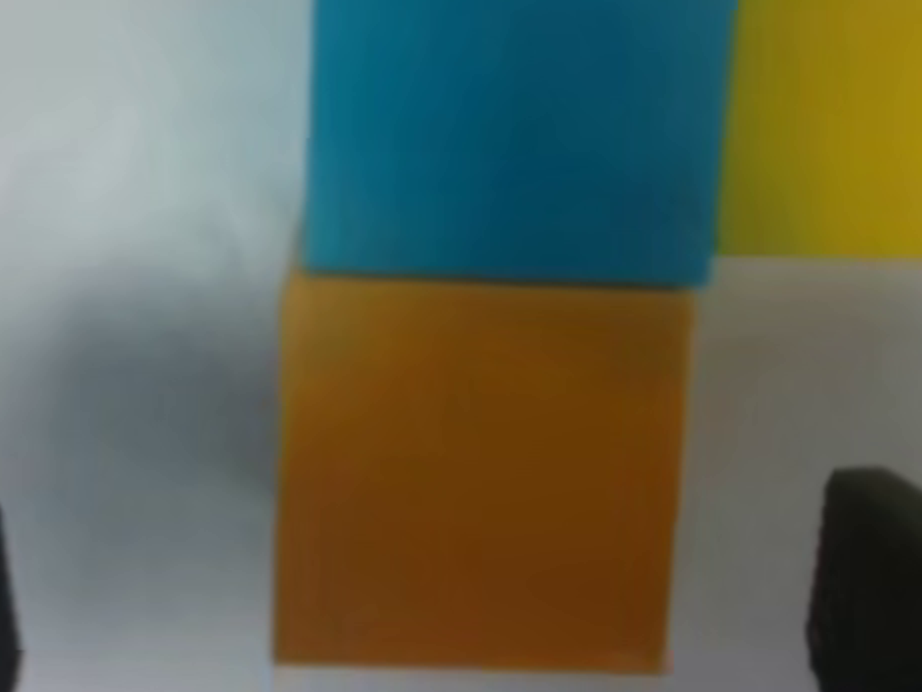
Input: If I put my fingers on the left side of the yellow cube located at [863, 43], from the camera's view, are they between the yellow cube located at [863, 43] and the blue cube located at [517, 65]?
Output: yes
Input: Which appears later when sweeping across the photo from left to right, the blue cube located at [517, 65] or the yellow cube located at [863, 43]?
Output: the yellow cube
